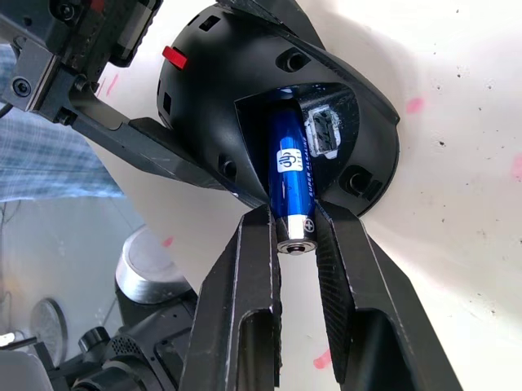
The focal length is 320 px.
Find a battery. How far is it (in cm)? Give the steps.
Pixel: (290, 181)
Endpoints: (288, 107), (294, 254)
Span in the image = sqrt((294 - 288)**2 + (254 - 107)**2) = 147 px
Physical span ~ 5.1 cm
Distance = focal length * physical span / span in the image = 320 * 5.1 / 147 = 11.1 cm
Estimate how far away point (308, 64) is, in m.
0.104
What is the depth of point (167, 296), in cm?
33.9
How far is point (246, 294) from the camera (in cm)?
6.1
